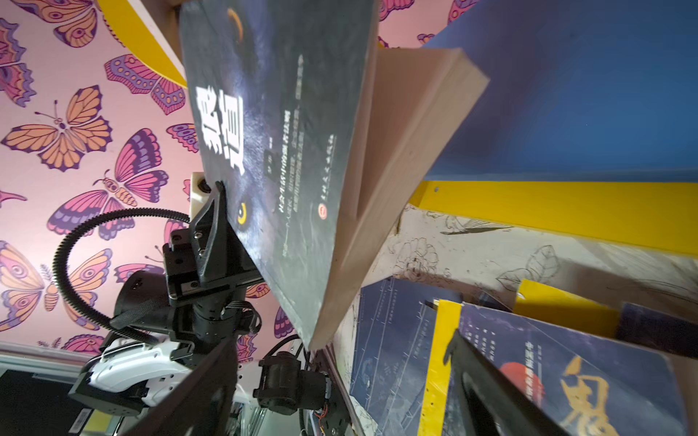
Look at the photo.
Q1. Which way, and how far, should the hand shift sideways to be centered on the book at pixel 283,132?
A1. 2.6cm left

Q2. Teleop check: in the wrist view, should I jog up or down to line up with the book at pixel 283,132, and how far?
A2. 6.8cm up

